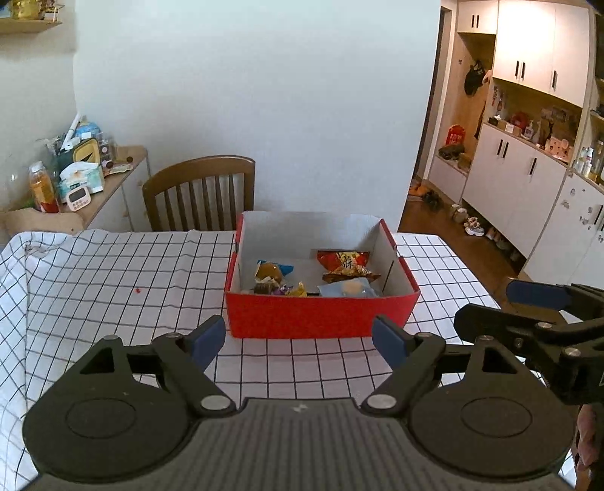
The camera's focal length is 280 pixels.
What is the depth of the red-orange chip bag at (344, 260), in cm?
56.0
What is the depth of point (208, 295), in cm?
49.4
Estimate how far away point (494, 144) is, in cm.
189.3
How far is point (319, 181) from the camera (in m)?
1.310
